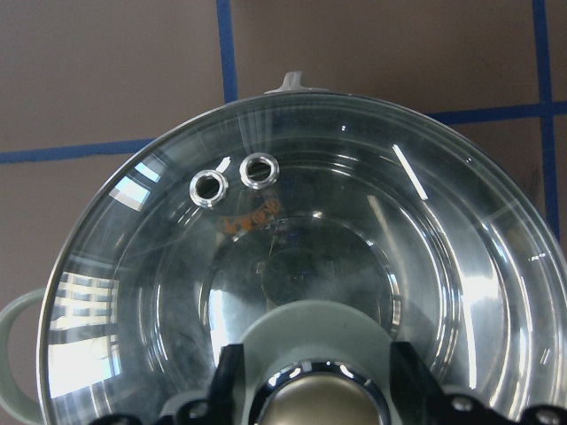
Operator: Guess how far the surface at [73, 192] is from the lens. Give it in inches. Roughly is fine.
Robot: 12
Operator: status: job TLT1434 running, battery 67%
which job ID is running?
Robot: Job TLT1434
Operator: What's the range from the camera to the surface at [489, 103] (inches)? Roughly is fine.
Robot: 12
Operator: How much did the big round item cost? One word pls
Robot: Unknown
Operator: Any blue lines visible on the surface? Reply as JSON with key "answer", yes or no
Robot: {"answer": "yes"}
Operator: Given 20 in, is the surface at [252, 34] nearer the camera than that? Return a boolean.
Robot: True
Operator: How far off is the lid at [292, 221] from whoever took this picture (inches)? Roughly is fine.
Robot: 11
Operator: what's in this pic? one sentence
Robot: A clear round glass lid with two metal-rimmed holes, seen from above over a brown surface with blue lines, with dark gripper parts at the bottom edge.
